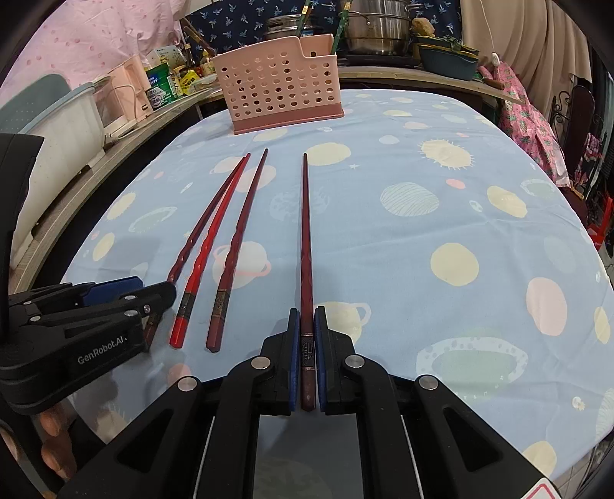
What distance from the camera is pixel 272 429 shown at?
0.092m

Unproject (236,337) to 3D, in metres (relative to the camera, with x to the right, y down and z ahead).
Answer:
(-0.042, 0.046, 0.128)

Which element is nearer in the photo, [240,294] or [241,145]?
[240,294]

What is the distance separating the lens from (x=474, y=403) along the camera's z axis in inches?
3.14

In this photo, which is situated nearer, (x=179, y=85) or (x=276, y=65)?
(x=276, y=65)

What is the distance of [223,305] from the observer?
0.139 metres

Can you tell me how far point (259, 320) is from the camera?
133 mm

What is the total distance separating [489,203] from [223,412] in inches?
9.00

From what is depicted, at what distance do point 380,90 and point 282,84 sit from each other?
0.301m

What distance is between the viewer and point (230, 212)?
20.3 centimetres

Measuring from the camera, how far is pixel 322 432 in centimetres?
8.9

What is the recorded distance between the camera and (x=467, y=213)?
157 mm

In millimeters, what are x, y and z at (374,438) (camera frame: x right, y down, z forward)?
(16, 43, 43)

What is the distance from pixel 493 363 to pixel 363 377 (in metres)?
0.086

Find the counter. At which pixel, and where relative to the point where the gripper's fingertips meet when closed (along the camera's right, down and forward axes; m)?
(441, 238), offset (0.091, -0.050, 0.018)

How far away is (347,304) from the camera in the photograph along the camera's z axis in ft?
0.428

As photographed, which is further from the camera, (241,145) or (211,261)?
(241,145)
